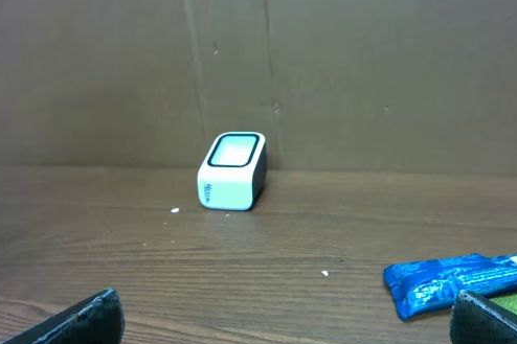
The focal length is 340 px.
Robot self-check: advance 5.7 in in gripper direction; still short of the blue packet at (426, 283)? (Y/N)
Y
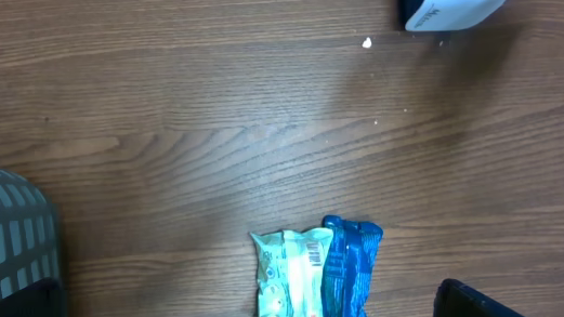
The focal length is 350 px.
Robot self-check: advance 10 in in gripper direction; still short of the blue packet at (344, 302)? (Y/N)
N
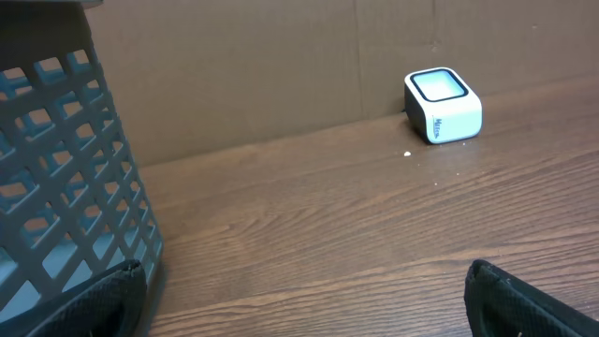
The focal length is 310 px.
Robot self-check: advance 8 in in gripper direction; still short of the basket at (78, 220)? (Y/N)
N
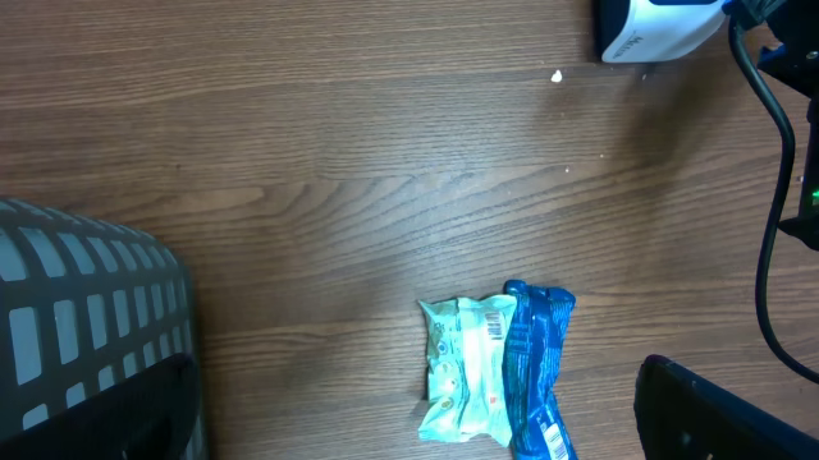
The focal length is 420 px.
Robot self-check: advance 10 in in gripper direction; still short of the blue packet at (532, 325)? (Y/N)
N
